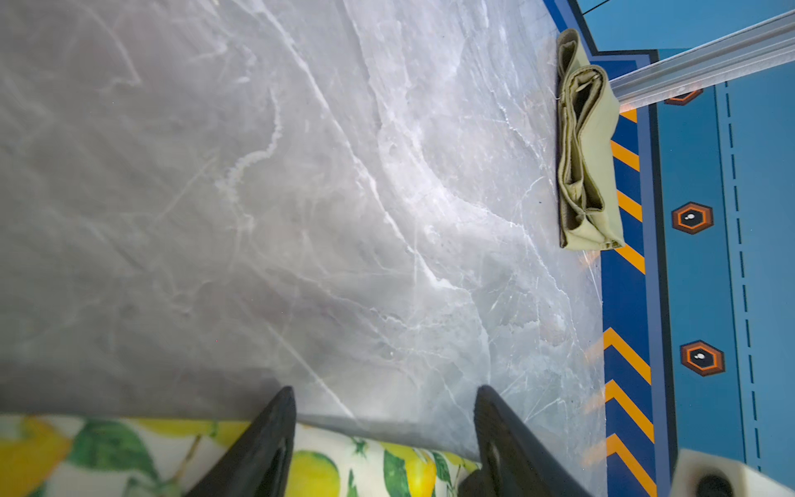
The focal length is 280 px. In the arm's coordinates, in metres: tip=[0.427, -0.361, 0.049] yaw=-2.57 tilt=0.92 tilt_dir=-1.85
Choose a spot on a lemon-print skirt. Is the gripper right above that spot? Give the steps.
Lemon-print skirt: at (64, 456)
Going straight down, the gripper lands at: (338, 377)
Error right in the image ~ -0.076 m
Error up in the image ~ 0.002 m
Image right, in the arm's axes = (cos(yaw), sin(yaw)) = (cos(-2.57), sin(-2.57)) = (-0.841, -0.541)
Image up, in the arm's axes = (-sin(yaw), cos(yaw)) = (0.541, -0.841)
Move = error right * image right + error up * image up = -0.076 * (-0.841, -0.541) + 0.002 * (0.541, -0.841) = (0.065, 0.039) m
Goal = tip + move = (0.427, -0.361) + (0.065, 0.039) = (0.492, -0.322) m
Length of the move = sqrt(0.065**2 + 0.039**2) = 0.076 m
Lined up (within 0.02 m)? 0.076 >= 0.02, so no
